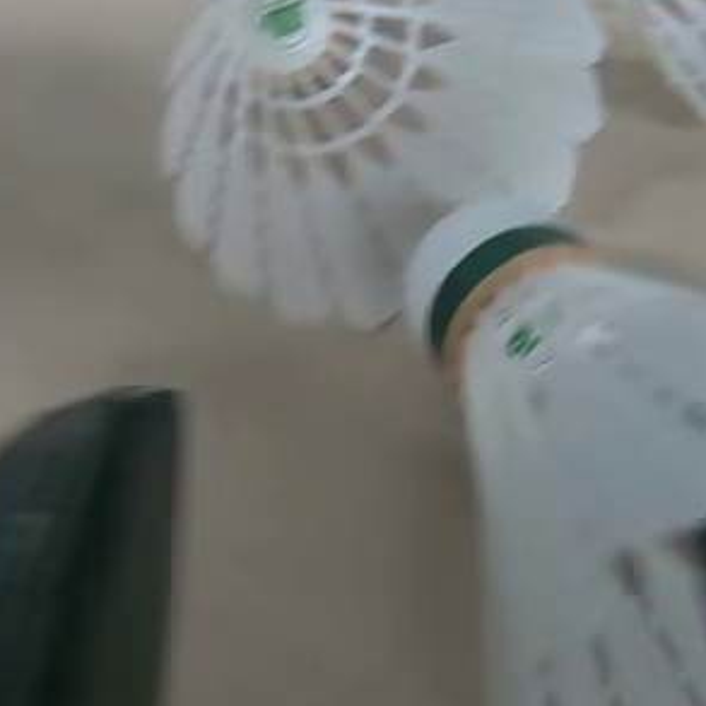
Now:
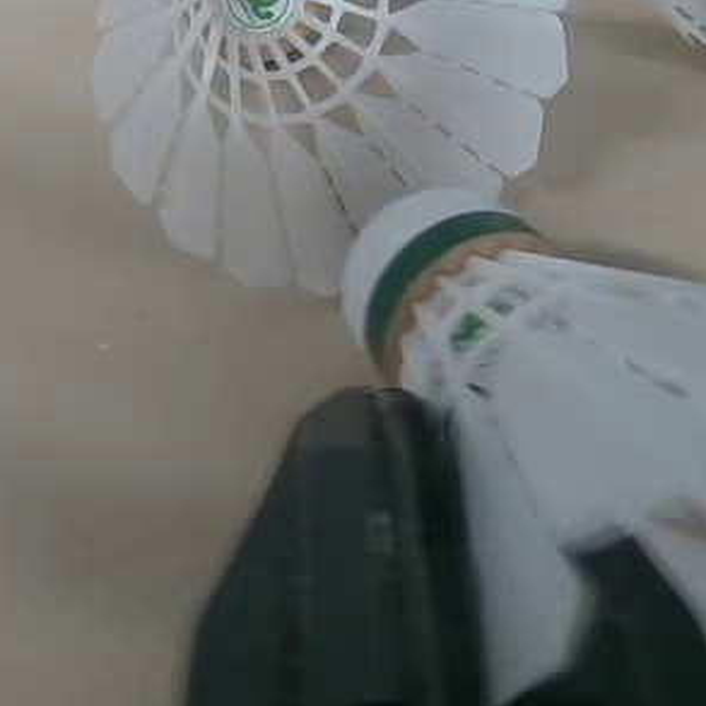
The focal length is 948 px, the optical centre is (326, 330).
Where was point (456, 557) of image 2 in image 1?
on the gripper
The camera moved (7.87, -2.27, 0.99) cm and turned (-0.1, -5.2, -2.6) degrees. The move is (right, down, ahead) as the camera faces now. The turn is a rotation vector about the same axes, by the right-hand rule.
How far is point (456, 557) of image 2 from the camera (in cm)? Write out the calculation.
Same point in image 1: it moves with the camera, so can't triangulate
Estimated depth: about 6.7 cm
